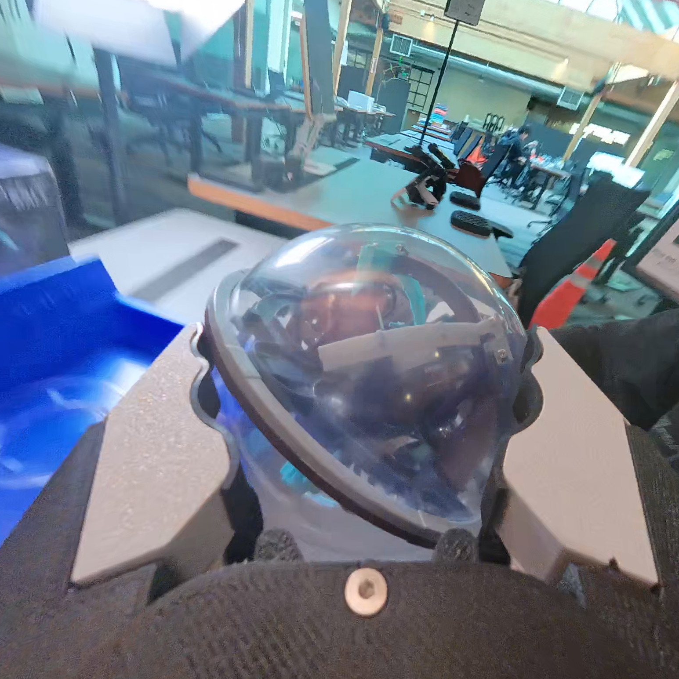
The actual distance between the point at (241, 417) and the point at (145, 493) is close to 2 inches.
Seen from the camera, the point at (145, 493) lies at a depth of 3 inches.
In this photo, of the point at (601, 395) and the point at (316, 212), the one closer to the camera is the point at (601, 395).
The point at (241, 417) has a depth from the camera of 5 inches.
From the lens, the point at (342, 499) is about 4 inches away.
